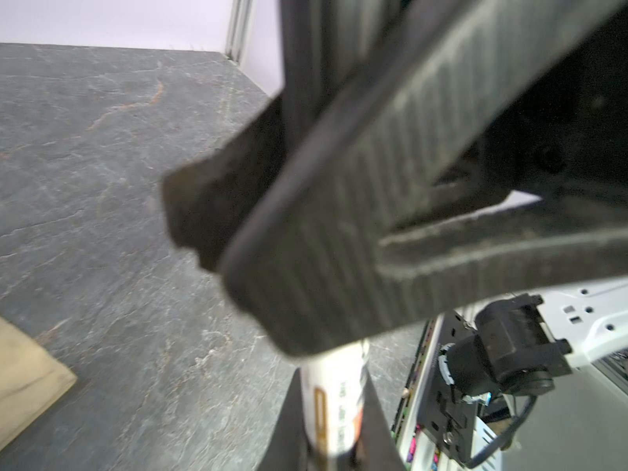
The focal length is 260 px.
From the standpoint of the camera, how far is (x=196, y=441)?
22.4 centimetres

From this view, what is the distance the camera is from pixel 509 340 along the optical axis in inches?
10.89

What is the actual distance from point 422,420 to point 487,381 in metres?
0.087

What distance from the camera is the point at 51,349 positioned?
222mm

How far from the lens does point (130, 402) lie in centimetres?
22.3

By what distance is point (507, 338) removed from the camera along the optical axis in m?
0.279

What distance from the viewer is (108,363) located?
0.758 ft

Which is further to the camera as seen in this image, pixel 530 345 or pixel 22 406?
pixel 530 345

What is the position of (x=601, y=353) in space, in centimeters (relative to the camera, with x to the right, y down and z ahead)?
(26.7, 10.2, 23.5)

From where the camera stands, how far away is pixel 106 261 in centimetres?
27.6

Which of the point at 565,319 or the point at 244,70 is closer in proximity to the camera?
the point at 565,319

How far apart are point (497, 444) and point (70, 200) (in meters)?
0.555

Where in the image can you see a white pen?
(334, 411)

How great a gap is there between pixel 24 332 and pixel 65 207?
125mm

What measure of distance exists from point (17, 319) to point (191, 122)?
335 mm

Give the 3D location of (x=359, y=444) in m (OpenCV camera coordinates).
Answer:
(0.012, 0.051, 0.069)

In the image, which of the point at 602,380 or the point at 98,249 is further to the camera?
the point at 602,380

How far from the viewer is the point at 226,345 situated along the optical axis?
27.5cm
